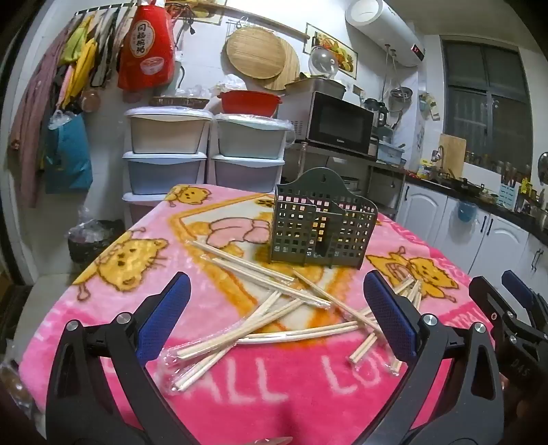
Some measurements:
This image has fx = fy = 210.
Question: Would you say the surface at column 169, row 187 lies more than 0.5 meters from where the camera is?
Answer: Yes.

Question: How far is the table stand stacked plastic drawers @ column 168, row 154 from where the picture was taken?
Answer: 0.712 meters.

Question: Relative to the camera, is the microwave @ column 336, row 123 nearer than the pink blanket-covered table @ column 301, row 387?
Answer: No.

